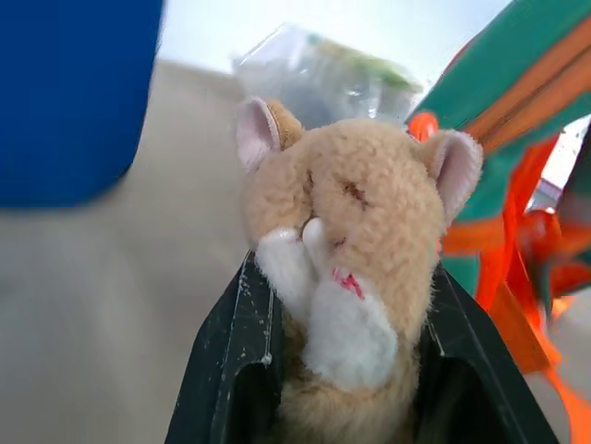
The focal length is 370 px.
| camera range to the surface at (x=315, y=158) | 0.079 m |
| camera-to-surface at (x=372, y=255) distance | 0.063 m |
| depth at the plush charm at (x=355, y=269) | 0.063 m |
